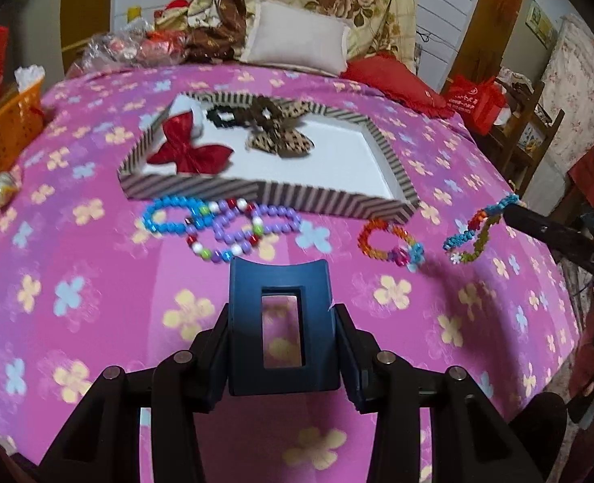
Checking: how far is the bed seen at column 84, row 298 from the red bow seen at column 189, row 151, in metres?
0.191
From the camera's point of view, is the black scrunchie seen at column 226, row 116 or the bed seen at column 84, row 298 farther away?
black scrunchie
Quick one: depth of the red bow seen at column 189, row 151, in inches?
9.8
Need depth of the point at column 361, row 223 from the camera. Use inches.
10.6
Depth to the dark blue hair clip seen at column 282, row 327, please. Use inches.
7.2
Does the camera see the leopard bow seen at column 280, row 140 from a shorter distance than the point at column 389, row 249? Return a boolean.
False
